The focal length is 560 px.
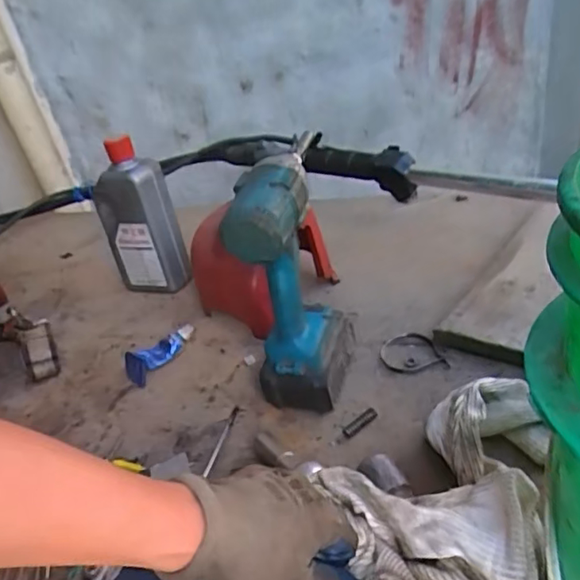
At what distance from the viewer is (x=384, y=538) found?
409 millimetres

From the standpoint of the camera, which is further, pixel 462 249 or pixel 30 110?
pixel 30 110

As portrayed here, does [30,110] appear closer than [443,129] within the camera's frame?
No

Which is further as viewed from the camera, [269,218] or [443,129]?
[443,129]

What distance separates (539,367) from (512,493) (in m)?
0.147

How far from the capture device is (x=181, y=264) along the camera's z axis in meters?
0.805

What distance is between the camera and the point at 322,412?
1.907 ft

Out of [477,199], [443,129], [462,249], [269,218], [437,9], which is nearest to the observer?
[269,218]

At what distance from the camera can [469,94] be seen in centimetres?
114.5

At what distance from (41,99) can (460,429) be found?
4.309 feet

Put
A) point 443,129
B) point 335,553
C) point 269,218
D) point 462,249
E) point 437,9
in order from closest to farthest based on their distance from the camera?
point 335,553
point 269,218
point 462,249
point 437,9
point 443,129

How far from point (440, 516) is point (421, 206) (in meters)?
0.619

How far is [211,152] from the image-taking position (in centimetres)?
91.0

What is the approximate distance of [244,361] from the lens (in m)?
0.671

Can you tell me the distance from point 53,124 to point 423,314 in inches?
44.66

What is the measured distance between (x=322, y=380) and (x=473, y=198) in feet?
1.543

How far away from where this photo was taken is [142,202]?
2.419 ft

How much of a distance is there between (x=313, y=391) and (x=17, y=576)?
0.308 meters

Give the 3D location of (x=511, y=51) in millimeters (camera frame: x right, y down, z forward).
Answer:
(424, -457, 1077)

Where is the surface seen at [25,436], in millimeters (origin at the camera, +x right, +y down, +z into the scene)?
(-149, 82, 316)

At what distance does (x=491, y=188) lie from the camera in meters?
0.655

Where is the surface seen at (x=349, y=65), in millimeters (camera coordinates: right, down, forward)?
(120, -451, 1129)

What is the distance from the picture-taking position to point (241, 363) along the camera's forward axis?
668 mm
